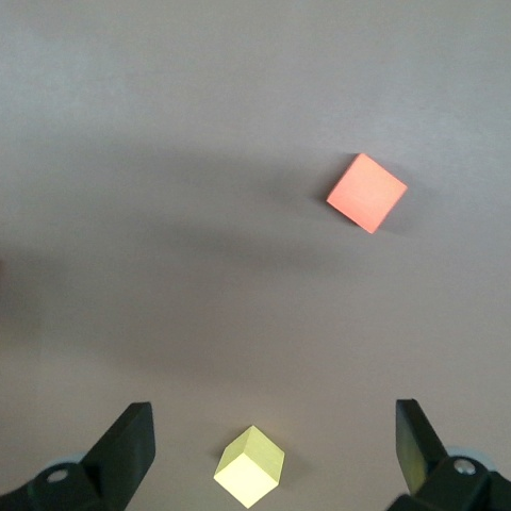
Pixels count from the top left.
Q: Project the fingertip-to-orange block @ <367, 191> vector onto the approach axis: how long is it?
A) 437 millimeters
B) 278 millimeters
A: B)
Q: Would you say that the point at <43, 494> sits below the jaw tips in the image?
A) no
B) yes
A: B)
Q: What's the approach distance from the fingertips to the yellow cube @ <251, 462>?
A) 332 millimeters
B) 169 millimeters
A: A)
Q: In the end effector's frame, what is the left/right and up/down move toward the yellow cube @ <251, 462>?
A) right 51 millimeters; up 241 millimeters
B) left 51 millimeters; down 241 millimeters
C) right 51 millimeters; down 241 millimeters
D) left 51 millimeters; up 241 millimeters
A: B)
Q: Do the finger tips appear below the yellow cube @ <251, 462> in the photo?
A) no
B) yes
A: A)
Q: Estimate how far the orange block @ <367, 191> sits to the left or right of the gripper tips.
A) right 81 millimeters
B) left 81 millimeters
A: A)
